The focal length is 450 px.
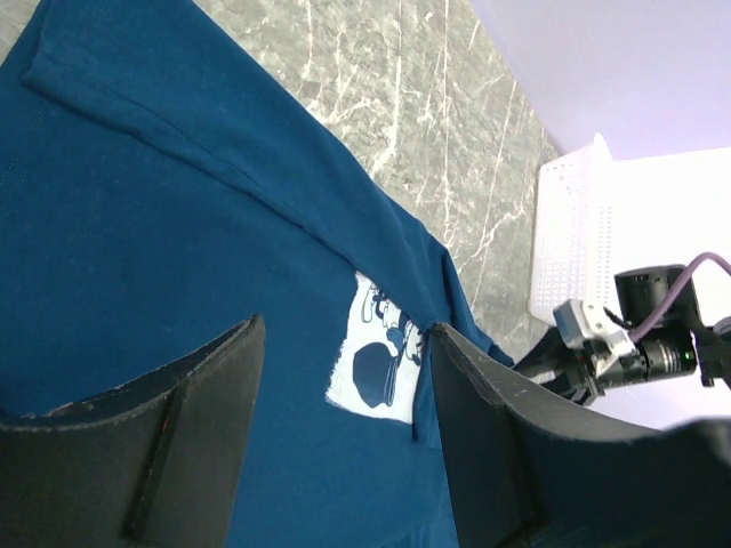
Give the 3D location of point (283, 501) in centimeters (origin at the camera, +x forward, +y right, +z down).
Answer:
(31.9, -5.7, 16.1)

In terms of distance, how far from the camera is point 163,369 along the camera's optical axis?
0.325 feet

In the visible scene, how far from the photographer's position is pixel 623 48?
24.79 inches

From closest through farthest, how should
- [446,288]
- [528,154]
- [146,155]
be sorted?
[146,155] < [446,288] < [528,154]

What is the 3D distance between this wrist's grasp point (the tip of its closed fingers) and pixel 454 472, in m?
0.057

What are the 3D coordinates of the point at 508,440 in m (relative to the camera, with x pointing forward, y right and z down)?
(0.069, 0.023, 0.025)

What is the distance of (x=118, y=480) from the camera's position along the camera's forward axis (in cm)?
6.4

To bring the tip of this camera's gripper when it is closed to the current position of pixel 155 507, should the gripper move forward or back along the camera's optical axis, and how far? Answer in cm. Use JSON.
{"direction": "back", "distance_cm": 7.4}

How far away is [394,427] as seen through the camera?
0.434 meters

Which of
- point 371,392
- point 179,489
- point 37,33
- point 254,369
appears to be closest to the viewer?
point 179,489

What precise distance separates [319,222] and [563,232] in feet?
1.805

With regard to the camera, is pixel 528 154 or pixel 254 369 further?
pixel 528 154

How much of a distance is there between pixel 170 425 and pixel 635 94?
86.8cm

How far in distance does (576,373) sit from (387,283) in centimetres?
21.4

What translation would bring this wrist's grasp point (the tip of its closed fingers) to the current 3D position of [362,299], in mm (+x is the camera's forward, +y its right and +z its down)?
(246, 5, 2)

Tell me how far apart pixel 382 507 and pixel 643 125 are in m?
0.799

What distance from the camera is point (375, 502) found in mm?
401

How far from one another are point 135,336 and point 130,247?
0.155ft

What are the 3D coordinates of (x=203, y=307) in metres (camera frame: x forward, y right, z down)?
(0.270, -0.097, 0.019)

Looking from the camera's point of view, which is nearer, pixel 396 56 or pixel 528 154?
pixel 396 56

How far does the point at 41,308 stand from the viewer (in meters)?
0.202

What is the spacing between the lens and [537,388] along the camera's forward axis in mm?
91

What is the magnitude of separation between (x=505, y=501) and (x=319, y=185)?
0.965 ft

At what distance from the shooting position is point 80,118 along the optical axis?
8.49 inches

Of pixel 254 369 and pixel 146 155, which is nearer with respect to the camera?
pixel 254 369

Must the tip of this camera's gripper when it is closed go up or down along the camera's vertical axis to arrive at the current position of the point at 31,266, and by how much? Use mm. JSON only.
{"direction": "up", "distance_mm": 22}

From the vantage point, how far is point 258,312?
30.3cm
